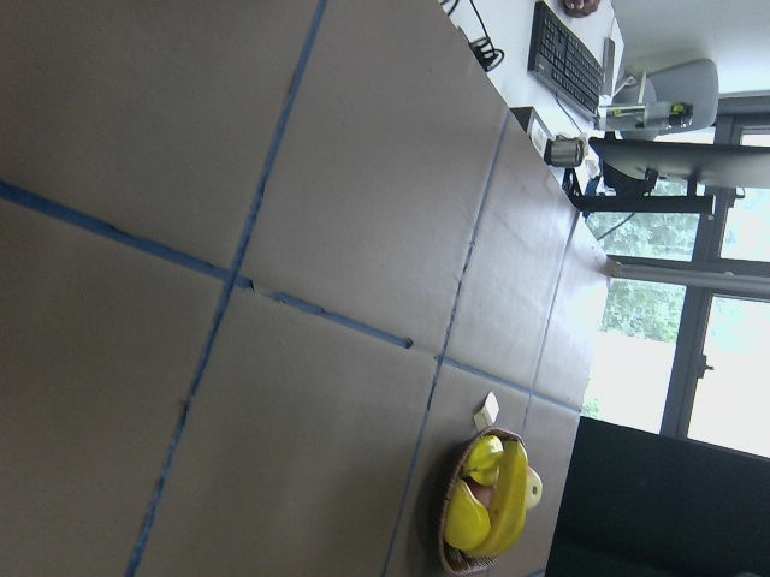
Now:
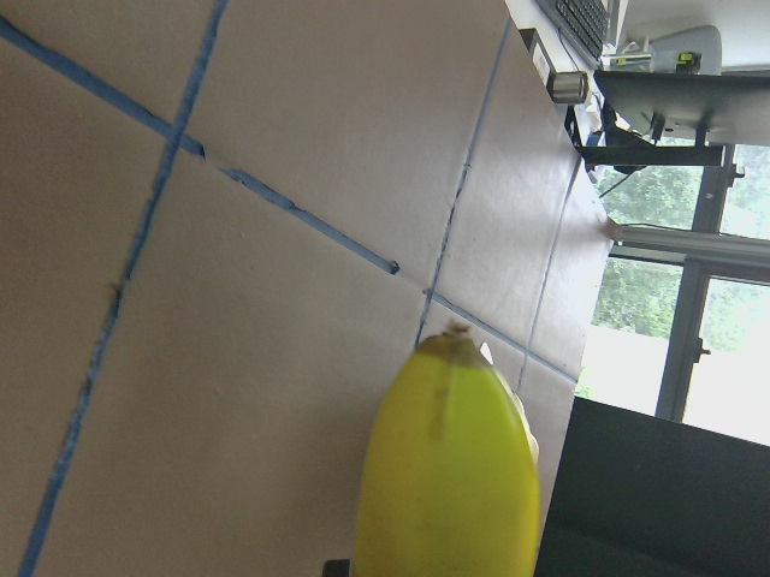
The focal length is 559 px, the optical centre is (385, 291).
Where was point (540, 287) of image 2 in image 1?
[542, 334]
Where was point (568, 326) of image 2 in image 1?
[570, 363]
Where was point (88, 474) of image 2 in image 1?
[165, 553]
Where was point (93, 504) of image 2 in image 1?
[168, 576]
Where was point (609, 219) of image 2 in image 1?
[609, 257]
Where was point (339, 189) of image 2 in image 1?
[361, 289]
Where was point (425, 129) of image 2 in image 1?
[433, 221]
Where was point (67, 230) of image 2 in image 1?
[152, 368]
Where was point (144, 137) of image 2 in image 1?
[208, 284]
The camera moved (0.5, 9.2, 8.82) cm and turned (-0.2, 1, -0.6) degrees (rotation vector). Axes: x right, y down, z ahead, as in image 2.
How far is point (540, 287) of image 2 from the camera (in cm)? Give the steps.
In image 1: (542, 334)
Lens distortion: small
With the camera's turn undone = (542, 334) rotated by (0.2, -1, 0.6) degrees = (531, 333)
Disparity in y = 333 - 287 = 46 px
Pixels from centre = 333 - 291 = 42 px
Depth = (focal length × move down - pixels from centre × move ahead) / disparity = (559 × 9.2 - 42 × 8.82) / 46 = (5142.8 - 370.44) / 46 = 4772.36 / 46 = 103.7 cm
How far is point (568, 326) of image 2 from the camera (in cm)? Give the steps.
In image 1: (570, 363)
Lens distortion: small
With the camera's turn undone = (570, 363) rotated by (0.2, -1, 0.6) degrees = (558, 362)
Disparity in y = 362 - 326 = 36 px
Pixels from centre = 362 - 291 = 71 px
Depth = (focal length × move down - pixels from centre × move ahead) / disparity = (559 × 9.2 - 71 × 8.82) / 36 = (5142.8 - 626.22) / 36 = 4516.58 / 36 = 125.5 cm
